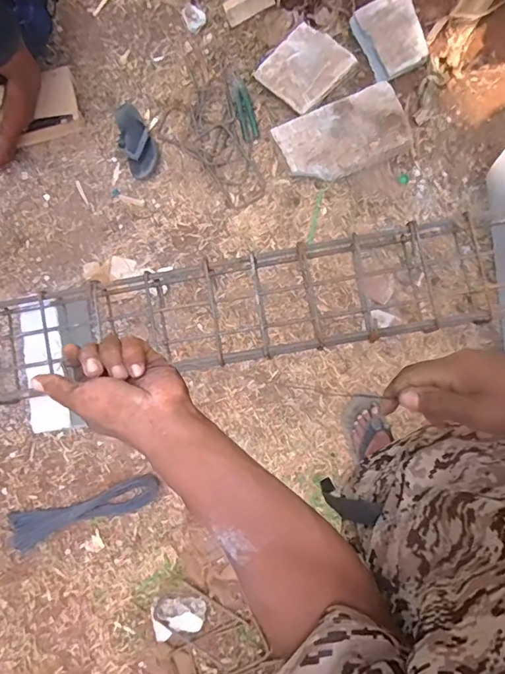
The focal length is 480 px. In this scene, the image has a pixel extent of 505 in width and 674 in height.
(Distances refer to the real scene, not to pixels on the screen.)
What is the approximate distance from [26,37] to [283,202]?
844 mm

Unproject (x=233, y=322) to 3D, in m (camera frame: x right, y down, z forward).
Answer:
(-0.056, -0.042, 1.389)

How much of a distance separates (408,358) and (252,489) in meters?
1.062

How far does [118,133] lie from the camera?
156.1 centimetres

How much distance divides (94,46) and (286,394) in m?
1.303

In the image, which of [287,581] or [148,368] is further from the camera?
[148,368]

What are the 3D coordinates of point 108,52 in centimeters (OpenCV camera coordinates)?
(-47.1, -93.1, 158.7)

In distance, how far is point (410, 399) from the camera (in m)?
0.401

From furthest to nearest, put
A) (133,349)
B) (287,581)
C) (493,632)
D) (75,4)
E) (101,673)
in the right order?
(75,4), (101,673), (133,349), (287,581), (493,632)

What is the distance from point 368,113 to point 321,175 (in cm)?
21.6

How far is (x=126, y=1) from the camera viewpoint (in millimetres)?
1617

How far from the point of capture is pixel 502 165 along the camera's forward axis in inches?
49.90

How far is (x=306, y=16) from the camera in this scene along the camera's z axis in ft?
4.767

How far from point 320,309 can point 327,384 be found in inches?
8.40

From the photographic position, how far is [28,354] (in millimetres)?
1250

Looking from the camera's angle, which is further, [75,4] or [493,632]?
[75,4]

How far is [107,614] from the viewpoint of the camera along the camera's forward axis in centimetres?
130.2

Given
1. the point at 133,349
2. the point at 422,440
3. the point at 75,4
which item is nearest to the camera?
the point at 133,349

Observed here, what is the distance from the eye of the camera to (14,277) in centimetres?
151.1

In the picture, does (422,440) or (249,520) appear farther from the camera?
(422,440)

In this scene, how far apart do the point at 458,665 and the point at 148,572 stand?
1.244 m

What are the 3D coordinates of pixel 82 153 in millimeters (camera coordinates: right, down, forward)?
(-544, -586, 1549)

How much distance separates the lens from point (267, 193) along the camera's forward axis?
1461 mm
